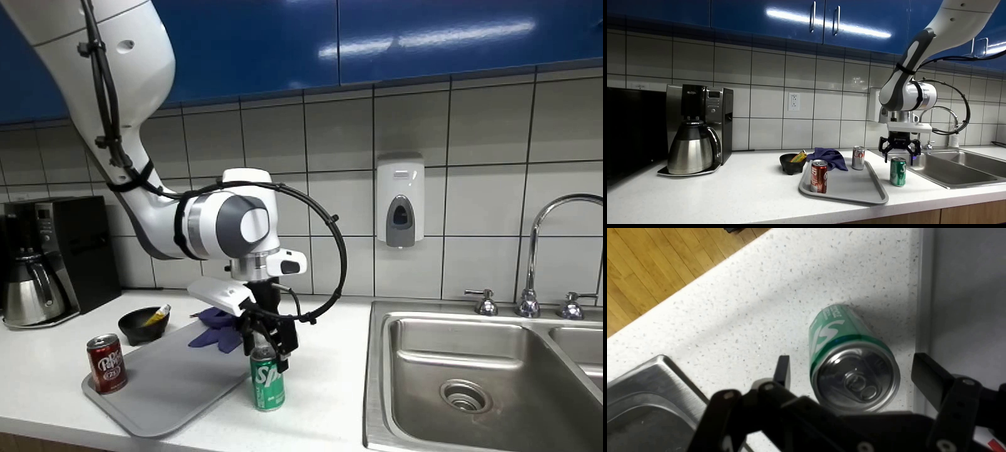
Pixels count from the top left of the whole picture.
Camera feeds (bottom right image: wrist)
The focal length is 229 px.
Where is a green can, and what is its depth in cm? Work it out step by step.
Pixel: (851, 357)
Edge pixels: (809, 360), (893, 357)
Size in the image = √((893 - 809)² + (360 - 357)²) = 84 px
Real size ≈ 5.2 cm
Depth = focal length · real size / size in the image = 229 · 5.2 / 84 = 14.2 cm
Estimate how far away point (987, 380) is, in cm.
25.4
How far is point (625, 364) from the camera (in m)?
0.26
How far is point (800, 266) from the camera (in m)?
0.22
